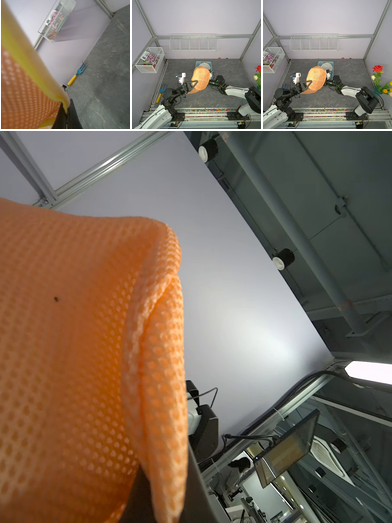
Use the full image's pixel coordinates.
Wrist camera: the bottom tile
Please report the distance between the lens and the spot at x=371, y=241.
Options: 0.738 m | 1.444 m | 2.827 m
2.827 m
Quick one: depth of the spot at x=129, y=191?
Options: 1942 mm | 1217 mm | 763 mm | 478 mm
763 mm
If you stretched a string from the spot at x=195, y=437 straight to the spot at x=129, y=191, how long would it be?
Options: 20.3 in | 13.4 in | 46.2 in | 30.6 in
30.6 in
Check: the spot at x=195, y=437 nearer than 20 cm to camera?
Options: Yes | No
No
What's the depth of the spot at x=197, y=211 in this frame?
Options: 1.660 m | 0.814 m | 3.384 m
0.814 m
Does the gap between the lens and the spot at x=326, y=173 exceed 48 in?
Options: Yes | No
Yes
